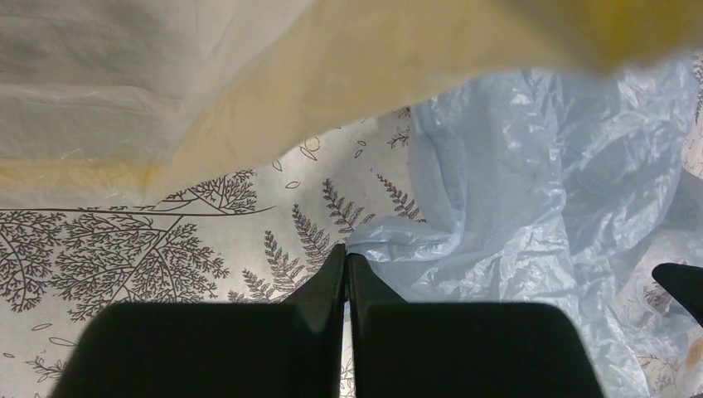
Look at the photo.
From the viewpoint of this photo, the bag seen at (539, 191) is 0.226m away.
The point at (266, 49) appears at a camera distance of 0.150m.
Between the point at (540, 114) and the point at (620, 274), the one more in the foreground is the point at (540, 114).
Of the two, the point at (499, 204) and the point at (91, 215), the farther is the point at (499, 204).
